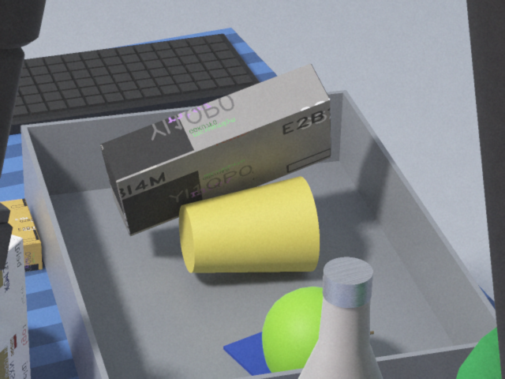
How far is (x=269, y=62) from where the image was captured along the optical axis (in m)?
3.241

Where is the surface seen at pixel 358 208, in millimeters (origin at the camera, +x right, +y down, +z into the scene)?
(95, 17, 1536)

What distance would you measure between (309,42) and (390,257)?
188.3 cm

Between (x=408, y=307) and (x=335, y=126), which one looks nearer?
(x=408, y=307)

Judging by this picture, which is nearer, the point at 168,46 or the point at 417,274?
the point at 417,274

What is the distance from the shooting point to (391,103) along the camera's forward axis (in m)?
3.114

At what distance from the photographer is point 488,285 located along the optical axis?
8.580 ft

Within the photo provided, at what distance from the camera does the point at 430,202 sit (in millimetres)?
2820

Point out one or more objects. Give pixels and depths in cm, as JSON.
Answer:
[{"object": "keyboard", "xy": [129, 80], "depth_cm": 170.8}, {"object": "cup", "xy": [252, 230], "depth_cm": 139.0}]

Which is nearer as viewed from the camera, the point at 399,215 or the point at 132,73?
the point at 399,215

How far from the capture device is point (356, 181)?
1563 millimetres

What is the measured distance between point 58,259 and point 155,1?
7.063 feet

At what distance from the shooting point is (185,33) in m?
3.341

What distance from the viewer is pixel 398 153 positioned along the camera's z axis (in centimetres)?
295.6

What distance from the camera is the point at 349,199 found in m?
1.548

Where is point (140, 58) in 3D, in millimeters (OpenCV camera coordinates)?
(-115, -135, 1756)

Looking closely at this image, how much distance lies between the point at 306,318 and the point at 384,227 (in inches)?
10.22

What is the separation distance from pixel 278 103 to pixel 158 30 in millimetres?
2001
